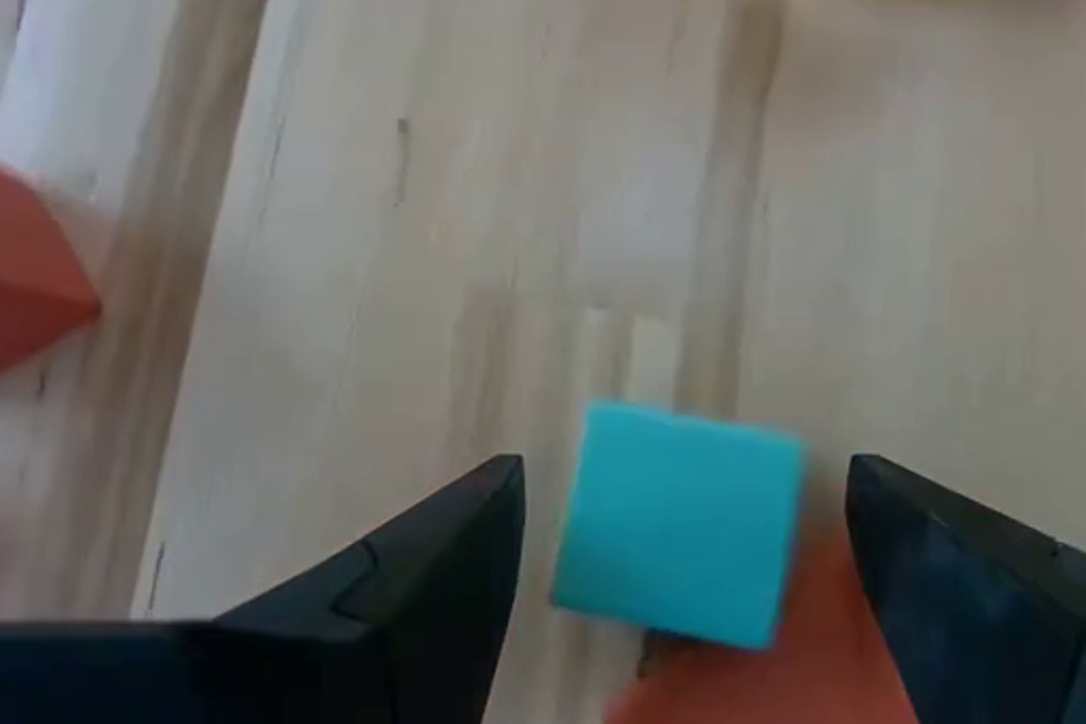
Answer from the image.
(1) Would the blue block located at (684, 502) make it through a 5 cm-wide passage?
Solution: Yep.
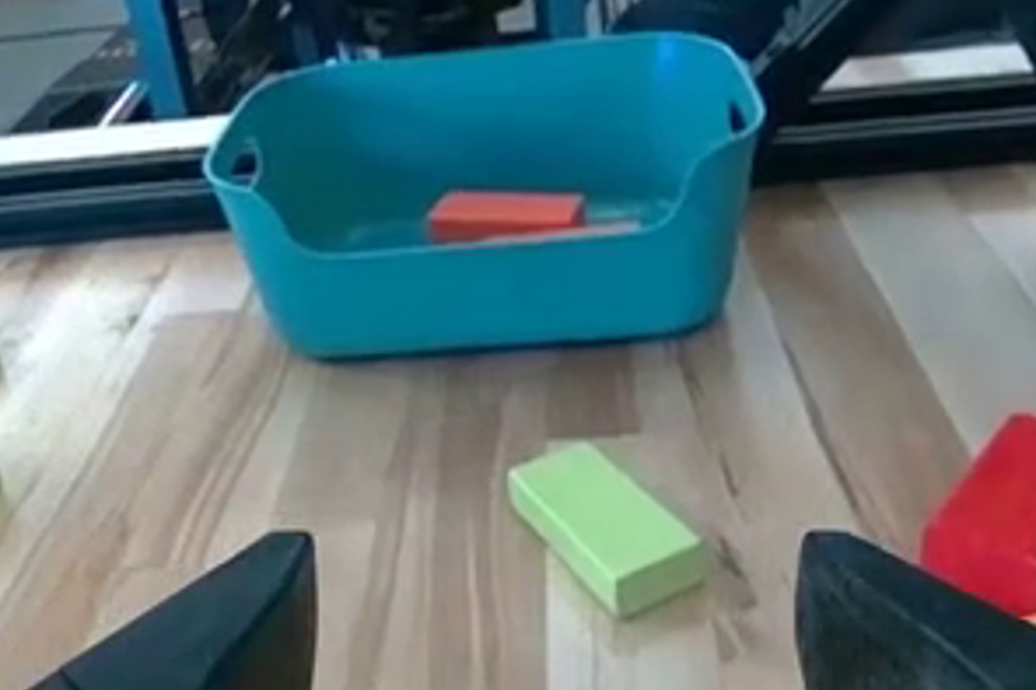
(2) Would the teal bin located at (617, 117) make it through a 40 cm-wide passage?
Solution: Yep.
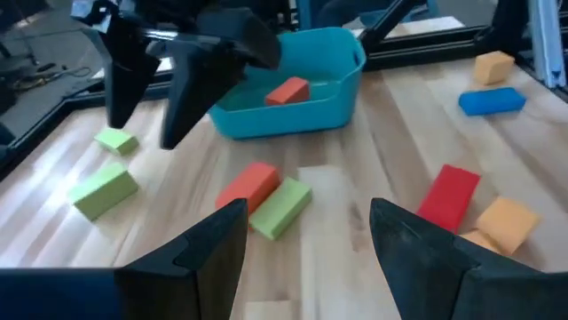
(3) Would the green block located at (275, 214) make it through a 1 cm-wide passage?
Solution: Nope.
